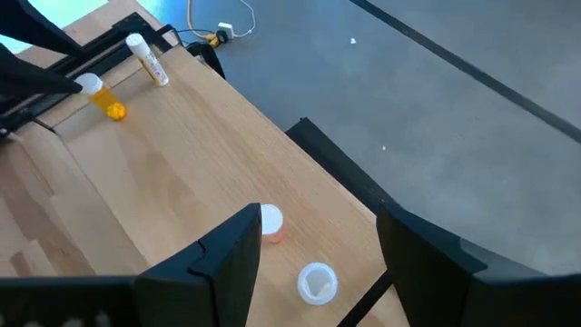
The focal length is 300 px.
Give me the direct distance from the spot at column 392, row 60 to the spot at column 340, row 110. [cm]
45.5 centimetres
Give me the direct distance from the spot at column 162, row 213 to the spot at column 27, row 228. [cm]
32.7 centimetres
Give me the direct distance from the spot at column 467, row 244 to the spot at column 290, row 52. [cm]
179.1 centimetres
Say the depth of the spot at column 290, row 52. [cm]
172.8 centimetres
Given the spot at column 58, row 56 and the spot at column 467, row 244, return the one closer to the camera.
the spot at column 467, row 244
